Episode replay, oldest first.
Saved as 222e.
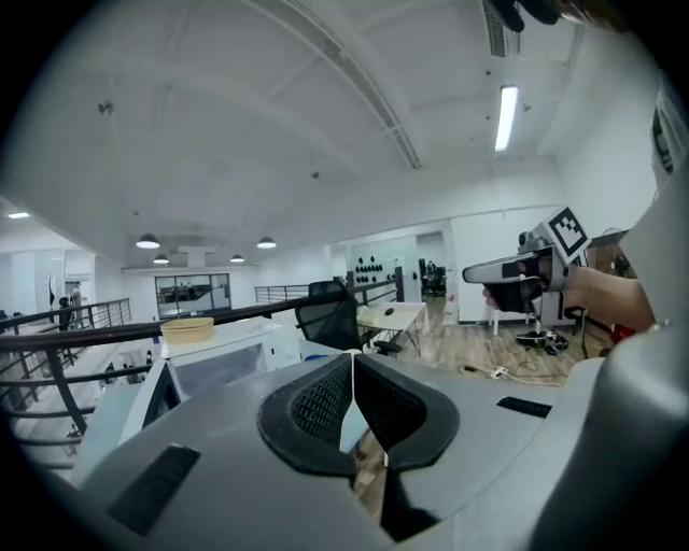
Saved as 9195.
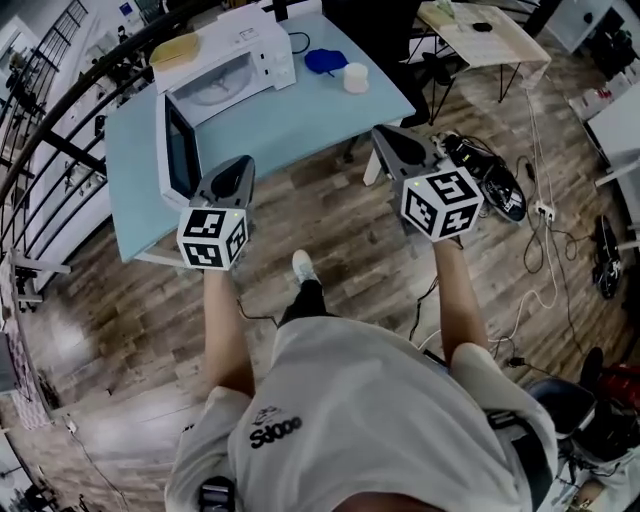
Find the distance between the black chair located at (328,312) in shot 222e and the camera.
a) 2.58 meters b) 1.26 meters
b) 1.26 meters
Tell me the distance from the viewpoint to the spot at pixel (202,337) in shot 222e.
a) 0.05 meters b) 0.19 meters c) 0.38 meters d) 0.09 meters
c) 0.38 meters
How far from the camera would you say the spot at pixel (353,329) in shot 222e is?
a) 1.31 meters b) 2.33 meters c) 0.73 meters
a) 1.31 meters
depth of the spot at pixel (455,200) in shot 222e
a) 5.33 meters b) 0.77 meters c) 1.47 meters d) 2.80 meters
d) 2.80 meters
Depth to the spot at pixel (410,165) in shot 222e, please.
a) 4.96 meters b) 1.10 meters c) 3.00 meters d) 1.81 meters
c) 3.00 meters
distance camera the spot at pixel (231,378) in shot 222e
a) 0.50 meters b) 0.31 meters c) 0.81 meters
a) 0.50 meters
